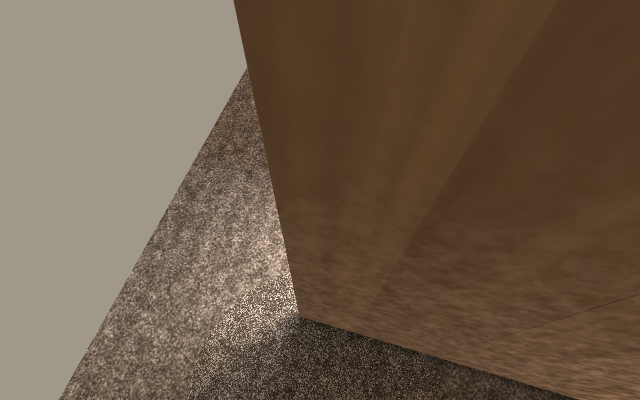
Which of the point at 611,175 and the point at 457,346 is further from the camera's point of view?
the point at 457,346

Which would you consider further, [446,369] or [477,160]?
[446,369]

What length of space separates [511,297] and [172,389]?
6.124 ft

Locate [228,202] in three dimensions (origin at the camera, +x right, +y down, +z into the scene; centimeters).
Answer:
(-67.3, 1.8, 255.2)

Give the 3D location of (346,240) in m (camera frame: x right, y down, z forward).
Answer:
(0.073, 0.112, 0.960)

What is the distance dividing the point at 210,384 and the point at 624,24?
2.240 meters

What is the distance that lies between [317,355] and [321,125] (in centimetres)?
180.7

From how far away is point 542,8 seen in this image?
342mm

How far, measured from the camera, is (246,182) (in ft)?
8.656

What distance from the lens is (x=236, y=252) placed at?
2.364m

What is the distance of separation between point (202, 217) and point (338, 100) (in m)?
2.170

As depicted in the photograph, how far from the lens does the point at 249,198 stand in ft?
8.433

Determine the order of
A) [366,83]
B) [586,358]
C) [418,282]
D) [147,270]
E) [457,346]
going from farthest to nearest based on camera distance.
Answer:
[147,270] → [457,346] → [586,358] → [418,282] → [366,83]

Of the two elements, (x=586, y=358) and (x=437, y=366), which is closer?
(x=586, y=358)

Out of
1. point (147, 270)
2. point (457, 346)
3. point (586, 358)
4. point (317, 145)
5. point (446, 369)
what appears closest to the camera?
point (317, 145)

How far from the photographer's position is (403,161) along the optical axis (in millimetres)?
602

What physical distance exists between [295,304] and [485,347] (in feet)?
3.630

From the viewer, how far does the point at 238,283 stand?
2.260 meters

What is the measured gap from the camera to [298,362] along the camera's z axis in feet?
6.678

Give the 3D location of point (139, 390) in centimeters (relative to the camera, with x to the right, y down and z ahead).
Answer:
(-101.8, 107.4, 195.7)

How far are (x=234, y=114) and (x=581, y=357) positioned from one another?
273.1cm

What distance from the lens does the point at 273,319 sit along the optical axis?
2.152 meters

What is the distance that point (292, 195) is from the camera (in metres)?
0.822
